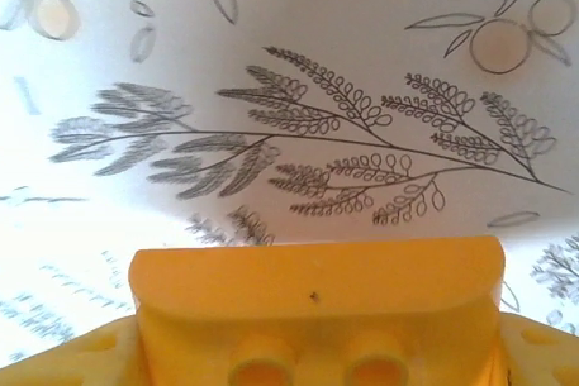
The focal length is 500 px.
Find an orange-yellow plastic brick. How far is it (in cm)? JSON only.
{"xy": [314, 351], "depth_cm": 7.3}
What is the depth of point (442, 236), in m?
0.112
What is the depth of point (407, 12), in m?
0.096
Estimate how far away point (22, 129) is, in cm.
10.8
